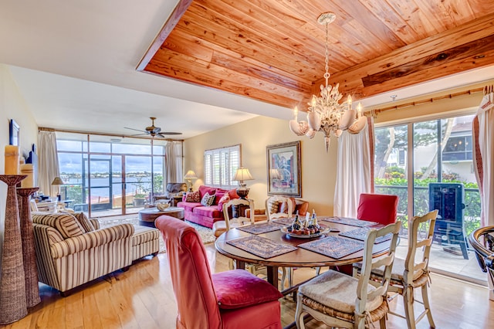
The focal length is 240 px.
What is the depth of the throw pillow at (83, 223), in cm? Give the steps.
Opposite edges: (78, 212), (91, 231)
Real size ≈ 30.1 cm
Size in the image = √((91 - 78)² + (231 - 212)²) = 23 px
Distance = focal length × real size / size in the image = 240 × 30.1 / 23 = 314.1 cm
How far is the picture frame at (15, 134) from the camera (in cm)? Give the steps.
Opposite edges: (14, 119), (14, 145)
Real size ≈ 35.2 cm
Size in the image = 145 - 119 = 26 px
Distance = focal length × real size / size in the image = 240 × 35.2 / 26 = 324.9 cm
